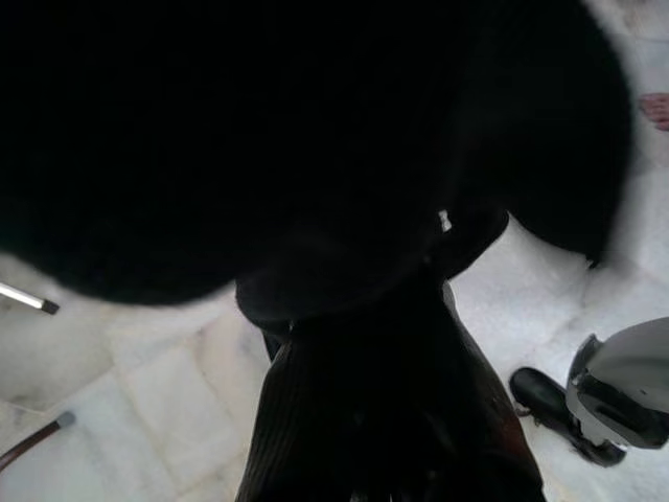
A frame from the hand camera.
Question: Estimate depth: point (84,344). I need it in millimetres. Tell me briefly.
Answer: The camera sees point (84,344) at a depth of 856 millimeters.

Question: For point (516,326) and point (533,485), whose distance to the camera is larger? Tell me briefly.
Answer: Depth comparison of point (516,326) and point (533,485): the farther is point (516,326).

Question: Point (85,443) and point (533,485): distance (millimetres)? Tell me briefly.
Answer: Taking depth into account, point (85,443) and point (533,485) are 939 millimeters apart.

